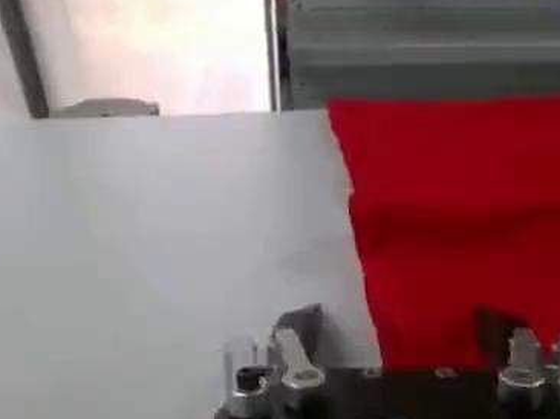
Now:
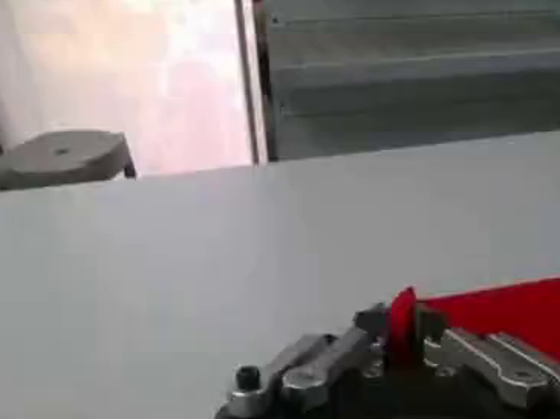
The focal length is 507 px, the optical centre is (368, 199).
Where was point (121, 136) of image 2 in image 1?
[155, 106]
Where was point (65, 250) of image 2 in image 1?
[110, 157]
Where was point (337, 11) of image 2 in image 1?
out of view
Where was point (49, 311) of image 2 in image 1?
[100, 190]
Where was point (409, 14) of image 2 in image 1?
[426, 5]
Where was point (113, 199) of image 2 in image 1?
[147, 129]
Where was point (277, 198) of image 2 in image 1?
[272, 135]
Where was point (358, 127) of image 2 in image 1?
hidden
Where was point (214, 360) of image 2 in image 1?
[210, 222]
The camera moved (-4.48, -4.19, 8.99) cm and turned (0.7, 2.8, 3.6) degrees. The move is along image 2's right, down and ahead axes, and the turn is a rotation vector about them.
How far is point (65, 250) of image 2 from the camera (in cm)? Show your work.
Match in image 1: (110, 157)
Lens distortion: small
Corrected for the turn = (110, 157) rotated by (-0.7, -2.8, -3.6) degrees = (76, 180)
Shift in y = 180 − 250 = -70 px
Pixels from centre = 180 − 199 = -19 px
Depth = (focal length × move down − pixels from centre × move ahead) / shift = (507 × (-4.19) − (-19) × 8.99) / (-70) = (-2124.33 − (-170.81)) / (-70) = -1953.52 / (-70) = 27.9 cm
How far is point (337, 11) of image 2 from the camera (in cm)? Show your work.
Match in image 1: out of view, so can't triangulate
Depth by eye ≈ 122.1 cm
